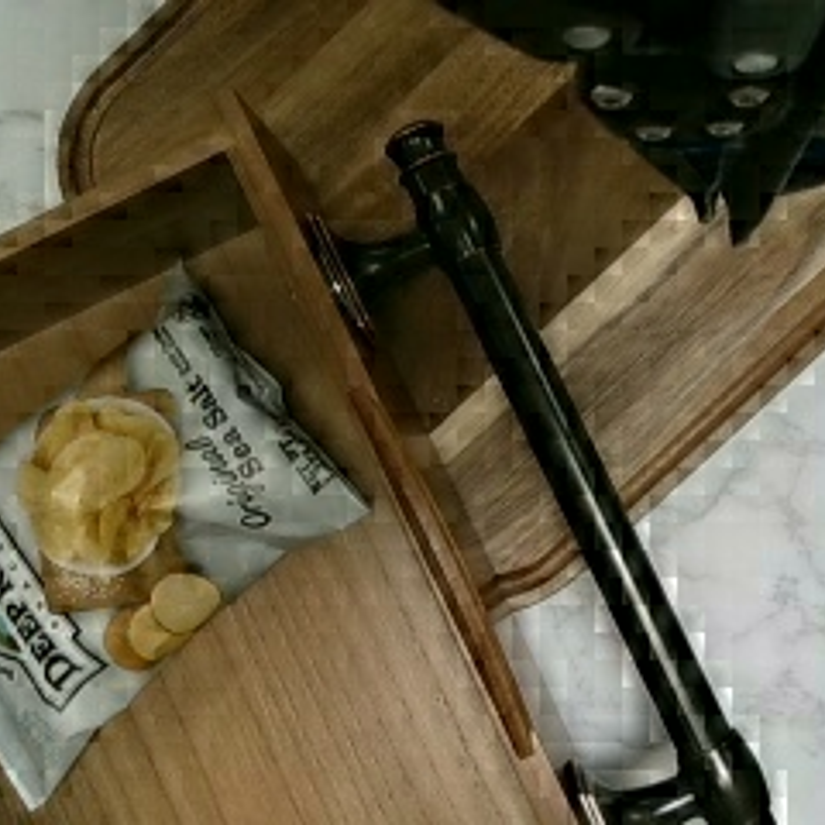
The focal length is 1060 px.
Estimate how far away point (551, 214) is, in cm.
46.7
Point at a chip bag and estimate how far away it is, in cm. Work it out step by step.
Pixel: (122, 517)
Edge pixels: (15, 435), (188, 635)
Apparent size = sqrt((188 - 15)**2 + (635 - 435)**2) = 264 px
Real size ~ 10.5 cm
Distance from the camera = focal length * real size / apparent size = 1060 * 10.5 / 264 = 42.2 cm
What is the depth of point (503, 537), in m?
0.460
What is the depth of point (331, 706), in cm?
44.1
